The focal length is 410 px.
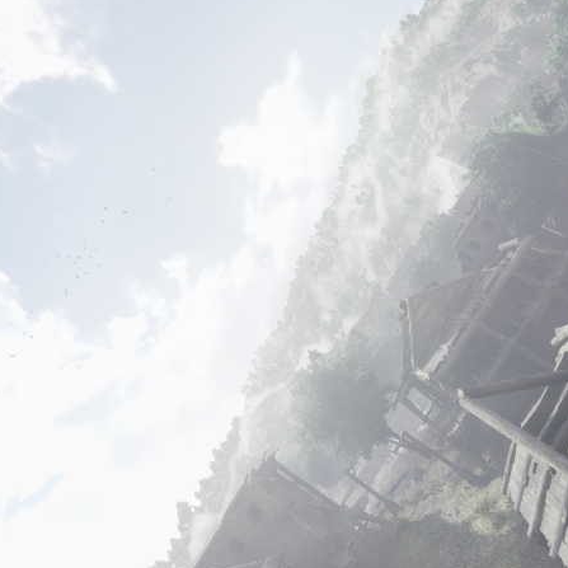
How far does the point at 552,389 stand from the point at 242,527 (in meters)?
19.7

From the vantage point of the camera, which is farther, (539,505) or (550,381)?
(550,381)

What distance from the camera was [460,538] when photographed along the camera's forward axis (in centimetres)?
2440

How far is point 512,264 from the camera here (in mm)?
28670

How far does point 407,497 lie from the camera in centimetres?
3550

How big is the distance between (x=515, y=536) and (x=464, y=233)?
25.2m

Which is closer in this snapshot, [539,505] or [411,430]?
[539,505]

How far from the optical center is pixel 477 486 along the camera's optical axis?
87.8ft

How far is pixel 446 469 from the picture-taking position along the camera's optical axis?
33.5 meters

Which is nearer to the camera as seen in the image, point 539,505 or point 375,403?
point 539,505

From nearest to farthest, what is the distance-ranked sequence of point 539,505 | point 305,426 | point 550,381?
point 539,505
point 550,381
point 305,426

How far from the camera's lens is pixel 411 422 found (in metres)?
68.4

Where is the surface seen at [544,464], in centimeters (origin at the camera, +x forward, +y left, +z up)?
(1592, -874, -599)

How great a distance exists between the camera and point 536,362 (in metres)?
28.7

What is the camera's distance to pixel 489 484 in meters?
25.4

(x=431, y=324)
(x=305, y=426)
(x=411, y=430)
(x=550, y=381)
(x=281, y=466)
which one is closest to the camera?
(x=550, y=381)

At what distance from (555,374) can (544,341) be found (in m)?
13.3

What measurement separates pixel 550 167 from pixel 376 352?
49.0 meters

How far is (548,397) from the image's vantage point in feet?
65.3

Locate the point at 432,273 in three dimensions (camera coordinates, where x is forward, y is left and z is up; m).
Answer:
(79.67, -27.05, 2.55)

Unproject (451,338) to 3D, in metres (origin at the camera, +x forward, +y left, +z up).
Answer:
(28.83, -10.78, -3.32)

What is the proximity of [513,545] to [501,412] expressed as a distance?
32.8 feet

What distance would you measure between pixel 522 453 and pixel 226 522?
18.3 meters
